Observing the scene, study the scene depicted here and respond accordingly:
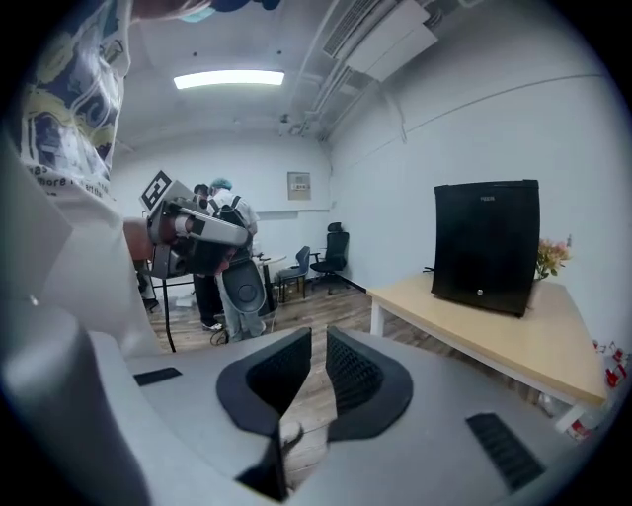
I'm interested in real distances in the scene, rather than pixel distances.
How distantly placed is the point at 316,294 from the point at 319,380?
1521 mm

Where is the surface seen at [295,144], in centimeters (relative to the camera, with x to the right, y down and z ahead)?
(-40.8, -210.3, 249.5)

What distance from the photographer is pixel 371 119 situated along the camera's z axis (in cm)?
158.1

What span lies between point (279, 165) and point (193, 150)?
163.8cm

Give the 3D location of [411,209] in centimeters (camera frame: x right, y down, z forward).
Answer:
(100.7, -48.2, 141.3)

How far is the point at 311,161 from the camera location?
8.646ft

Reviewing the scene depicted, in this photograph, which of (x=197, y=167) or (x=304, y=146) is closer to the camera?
(x=197, y=167)

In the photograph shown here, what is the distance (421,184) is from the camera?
1254 mm

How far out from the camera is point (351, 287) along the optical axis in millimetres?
2576

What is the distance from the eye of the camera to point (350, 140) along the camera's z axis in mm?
2080

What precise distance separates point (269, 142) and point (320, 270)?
98.90 inches

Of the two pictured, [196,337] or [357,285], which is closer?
[196,337]

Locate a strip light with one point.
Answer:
(229, 78)

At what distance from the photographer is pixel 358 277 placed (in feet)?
7.883

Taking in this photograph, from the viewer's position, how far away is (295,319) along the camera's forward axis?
1.738m

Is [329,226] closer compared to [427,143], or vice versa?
[427,143]

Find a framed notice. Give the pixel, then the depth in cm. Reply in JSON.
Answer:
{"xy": [298, 186], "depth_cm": 262.6}

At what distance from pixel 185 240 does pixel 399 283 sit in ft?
2.986

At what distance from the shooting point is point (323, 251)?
9.476 ft
